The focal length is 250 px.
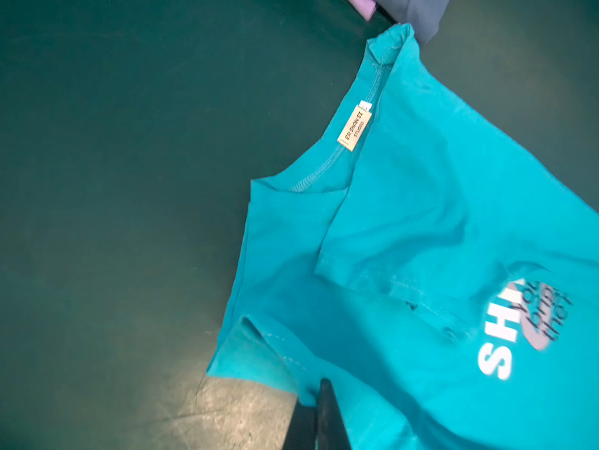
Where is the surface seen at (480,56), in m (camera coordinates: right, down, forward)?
(0.185, -0.160, 0.249)

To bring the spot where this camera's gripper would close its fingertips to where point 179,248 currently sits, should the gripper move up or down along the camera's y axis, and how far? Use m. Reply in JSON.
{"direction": "up", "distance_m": 0.036}

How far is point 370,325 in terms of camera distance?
0.202 metres

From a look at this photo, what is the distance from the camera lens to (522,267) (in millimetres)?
223

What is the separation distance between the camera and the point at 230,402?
0.626 feet

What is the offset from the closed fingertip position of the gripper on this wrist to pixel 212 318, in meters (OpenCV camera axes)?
(-0.071, 0.014, 0.104)

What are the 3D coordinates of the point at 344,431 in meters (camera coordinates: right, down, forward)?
(0.012, 0.052, 0.066)

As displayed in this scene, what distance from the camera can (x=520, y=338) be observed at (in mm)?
217

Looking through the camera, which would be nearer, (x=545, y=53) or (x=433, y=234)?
(x=433, y=234)

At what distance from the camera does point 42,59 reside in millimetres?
206

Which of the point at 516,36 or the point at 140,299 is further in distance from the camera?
the point at 516,36

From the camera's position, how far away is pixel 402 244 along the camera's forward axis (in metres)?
0.209

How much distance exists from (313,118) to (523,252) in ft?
0.760

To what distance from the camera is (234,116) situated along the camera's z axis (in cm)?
21.5

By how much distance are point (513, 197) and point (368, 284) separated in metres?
0.172

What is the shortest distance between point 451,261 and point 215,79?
0.814 ft

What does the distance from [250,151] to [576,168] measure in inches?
13.08

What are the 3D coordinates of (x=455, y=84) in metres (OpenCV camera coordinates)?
(0.155, -0.129, 0.242)

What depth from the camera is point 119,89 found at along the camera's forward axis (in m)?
0.209

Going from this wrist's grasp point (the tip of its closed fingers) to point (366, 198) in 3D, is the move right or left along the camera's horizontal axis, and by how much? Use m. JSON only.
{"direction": "right", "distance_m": 0.052}

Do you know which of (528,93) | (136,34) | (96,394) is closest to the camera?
(96,394)

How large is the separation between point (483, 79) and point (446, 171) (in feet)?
0.355

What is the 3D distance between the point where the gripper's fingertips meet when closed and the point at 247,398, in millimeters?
130

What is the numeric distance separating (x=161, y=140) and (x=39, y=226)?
0.334ft

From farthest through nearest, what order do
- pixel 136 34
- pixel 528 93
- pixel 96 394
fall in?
pixel 528 93
pixel 136 34
pixel 96 394

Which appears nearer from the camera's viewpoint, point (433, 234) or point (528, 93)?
point (433, 234)

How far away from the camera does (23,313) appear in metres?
0.186
